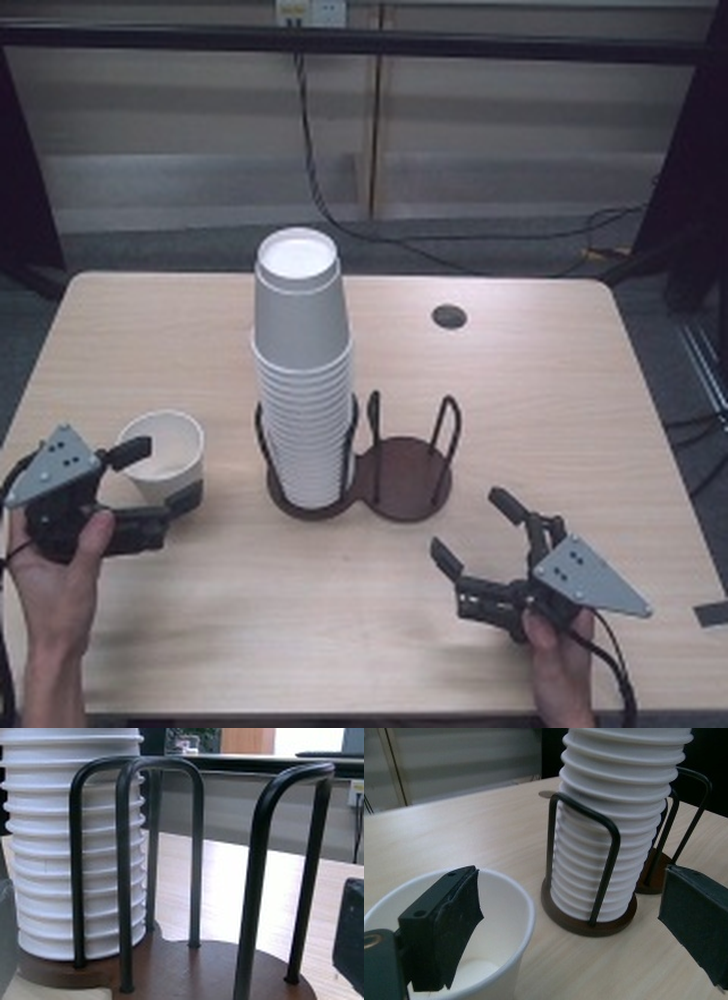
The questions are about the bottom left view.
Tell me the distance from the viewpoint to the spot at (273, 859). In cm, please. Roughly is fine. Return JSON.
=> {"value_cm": 51}
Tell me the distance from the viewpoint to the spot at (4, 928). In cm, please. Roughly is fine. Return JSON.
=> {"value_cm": 9}
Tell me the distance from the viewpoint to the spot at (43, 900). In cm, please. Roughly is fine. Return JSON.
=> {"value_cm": 23}
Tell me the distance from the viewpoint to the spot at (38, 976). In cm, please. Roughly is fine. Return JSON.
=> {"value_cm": 23}
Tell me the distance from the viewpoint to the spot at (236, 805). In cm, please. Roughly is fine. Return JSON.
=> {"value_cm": 167}
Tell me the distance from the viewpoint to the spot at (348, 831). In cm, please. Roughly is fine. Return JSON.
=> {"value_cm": 148}
